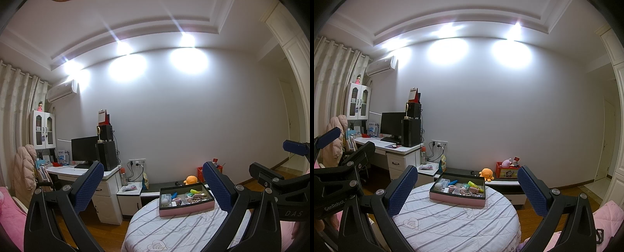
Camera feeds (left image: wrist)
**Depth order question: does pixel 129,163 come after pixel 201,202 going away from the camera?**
yes

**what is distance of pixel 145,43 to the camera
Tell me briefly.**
It's roughly 1.60 m from the lens.

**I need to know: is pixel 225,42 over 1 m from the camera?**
yes

